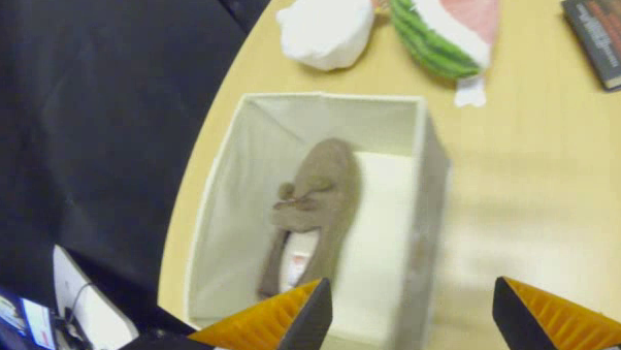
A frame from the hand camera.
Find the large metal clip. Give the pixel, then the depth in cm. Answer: There isn't a large metal clip in this view.
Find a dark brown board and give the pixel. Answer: I can't tell, because I don't see any dark brown board.
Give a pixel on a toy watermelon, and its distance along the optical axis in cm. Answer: (448,5), 31.9 cm
